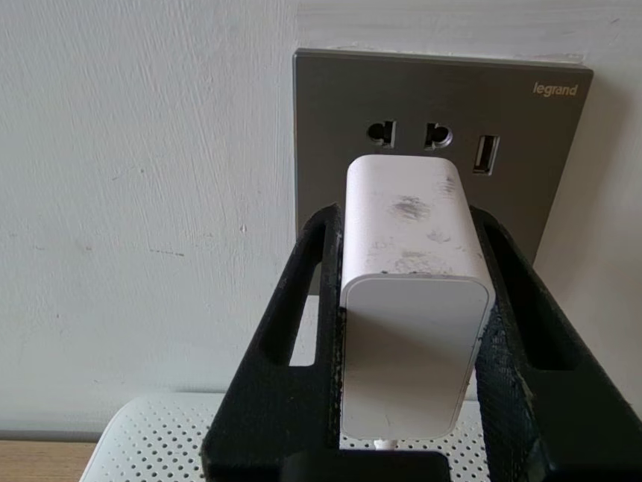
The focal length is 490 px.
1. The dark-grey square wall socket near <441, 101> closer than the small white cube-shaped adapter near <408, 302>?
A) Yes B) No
B
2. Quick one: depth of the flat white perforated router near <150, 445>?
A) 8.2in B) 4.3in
A
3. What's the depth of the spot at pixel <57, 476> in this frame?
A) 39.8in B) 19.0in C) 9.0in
C
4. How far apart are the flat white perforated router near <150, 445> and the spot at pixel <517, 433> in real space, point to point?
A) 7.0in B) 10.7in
A
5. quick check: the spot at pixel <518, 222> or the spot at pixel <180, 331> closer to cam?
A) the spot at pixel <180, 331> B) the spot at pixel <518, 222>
B
